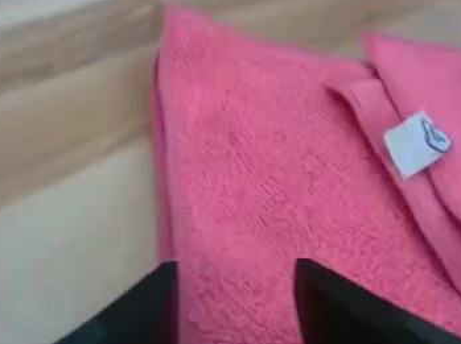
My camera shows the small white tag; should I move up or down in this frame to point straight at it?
up

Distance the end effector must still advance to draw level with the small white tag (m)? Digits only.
0.083

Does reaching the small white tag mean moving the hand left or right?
right

